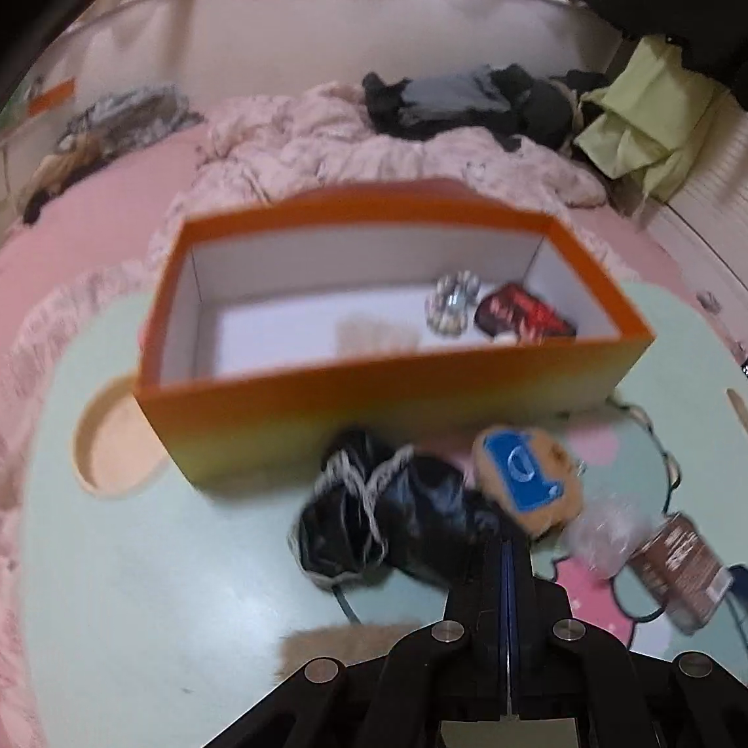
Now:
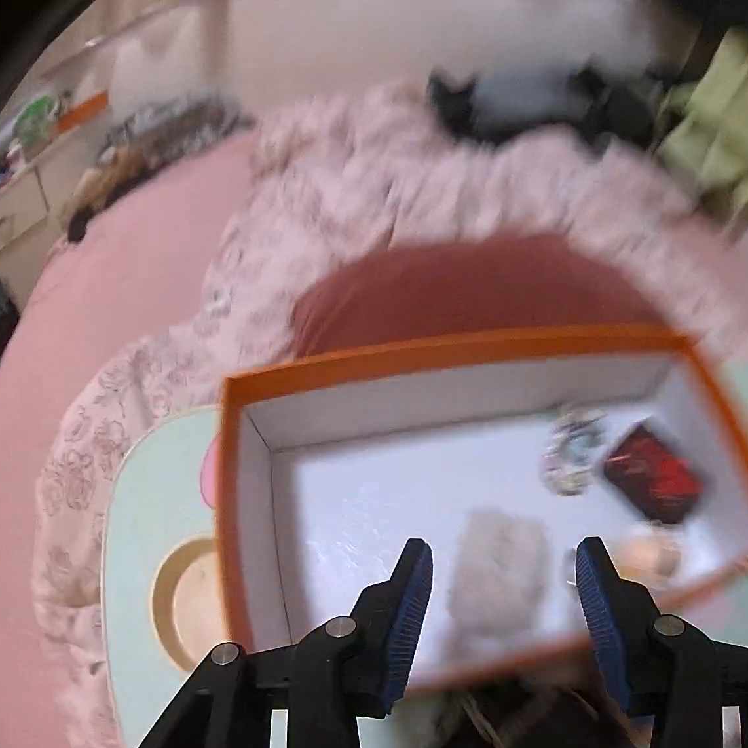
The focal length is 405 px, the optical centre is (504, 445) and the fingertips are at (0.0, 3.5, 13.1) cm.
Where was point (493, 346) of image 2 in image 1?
[387, 205]
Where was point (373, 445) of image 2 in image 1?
[288, 300]
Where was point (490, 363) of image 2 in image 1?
[385, 220]
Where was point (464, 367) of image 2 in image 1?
[364, 222]
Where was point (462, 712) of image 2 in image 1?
[334, 475]
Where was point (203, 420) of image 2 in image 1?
[148, 299]
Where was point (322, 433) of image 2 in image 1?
[248, 286]
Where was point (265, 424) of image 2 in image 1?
[203, 271]
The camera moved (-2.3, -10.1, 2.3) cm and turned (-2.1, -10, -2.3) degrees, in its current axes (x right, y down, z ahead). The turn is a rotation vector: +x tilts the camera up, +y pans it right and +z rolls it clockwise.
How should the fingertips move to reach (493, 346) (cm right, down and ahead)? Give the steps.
Match in image 1: (387, 205)
Lens distortion: too large to triangulate
Estimated depth ≈ 17.2 cm
Right of the camera = (x - centre x) * depth / focal length = (493 - 504) * 17.2 / 405 = -0.5 cm
Down from the camera = (y - centre y) * depth / focal length = (346 - 445) * 17.2 / 405 = -4.2 cm
Offset = (right, down, depth) - fingertips = (-0.5, -4.2, 17.2) - (0.0, 3.5, 13.1) = (-0.5, -7.7, 4.1) cm
If I closed now, would that point be between the fingertips? no
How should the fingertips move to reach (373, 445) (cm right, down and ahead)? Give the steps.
Match in image 1: (288, 300)
Lens distortion: too large to triangulate
Estimated depth ≈ 20.3 cm
Right of the camera ≈ -6.8 cm
Down from the camera ≈ 0.0 cm
Offset = (right, down, depth) - fingertips = (-6.8, 0.0, 20.3) - (0.0, 3.5, 13.1) = (-6.8, -3.5, 7.2) cm
If I closed now, would that point be between the fingertips? no
